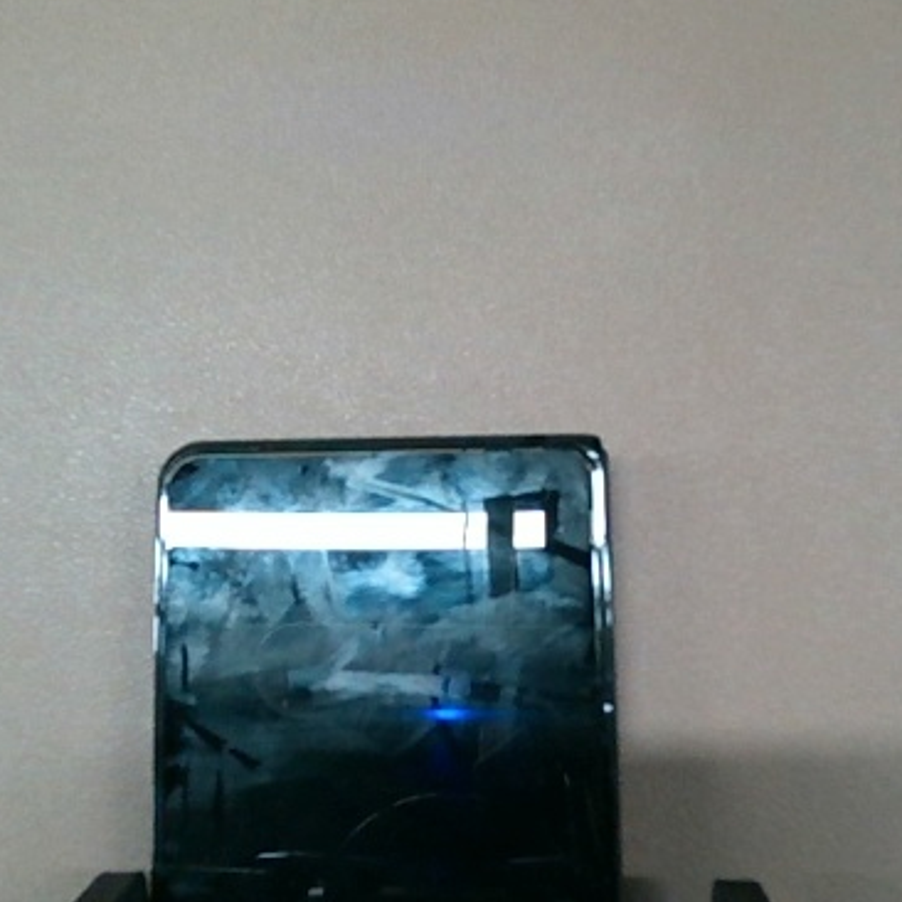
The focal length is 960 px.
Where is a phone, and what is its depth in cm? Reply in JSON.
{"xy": [388, 866], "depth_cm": 14.9}
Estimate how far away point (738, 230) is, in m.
0.170
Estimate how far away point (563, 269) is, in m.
0.168
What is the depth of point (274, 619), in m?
0.152
